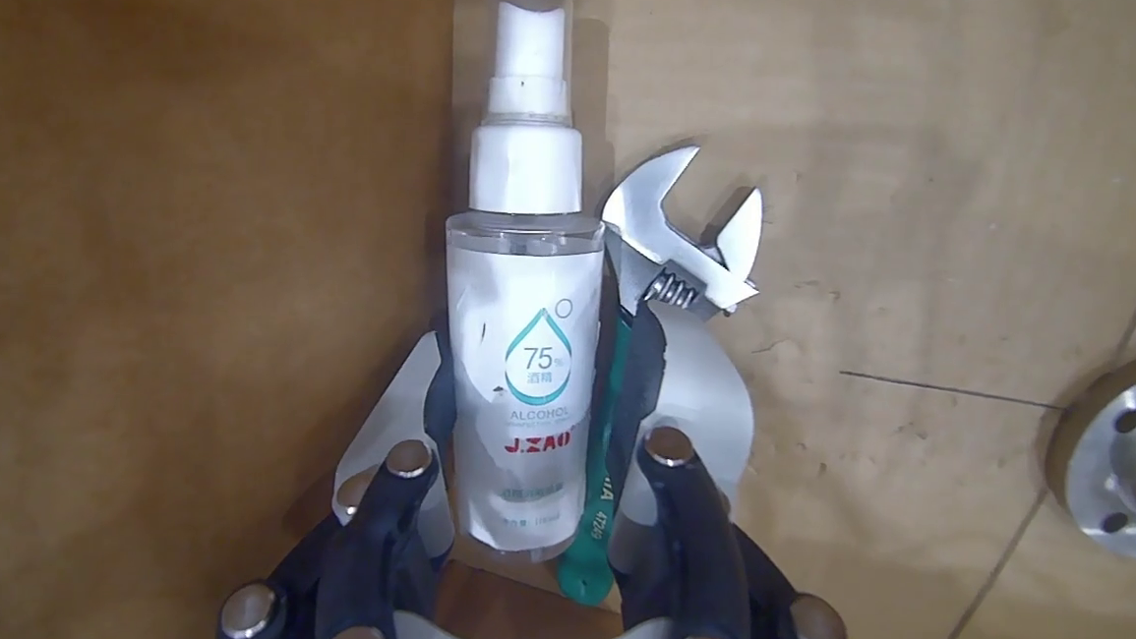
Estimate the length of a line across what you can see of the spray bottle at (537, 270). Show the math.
Physical size ≈ 3.4 cm
Edges: (448, 270), (601, 270)
Apparent size = 601 - 448 = 153 px
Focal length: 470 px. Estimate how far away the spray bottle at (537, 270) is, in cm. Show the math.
Depth = focal length × physical size / apparent size = 470 × 3.4 / 153 = 10.4 cm
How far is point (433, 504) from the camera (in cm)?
8.4
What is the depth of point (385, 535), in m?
0.075
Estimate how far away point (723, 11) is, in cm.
9.7
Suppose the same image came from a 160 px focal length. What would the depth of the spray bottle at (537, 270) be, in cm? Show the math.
Depth = focal length × physical size / apparent size = 160 × 3.4 / 153 = 3.6 cm
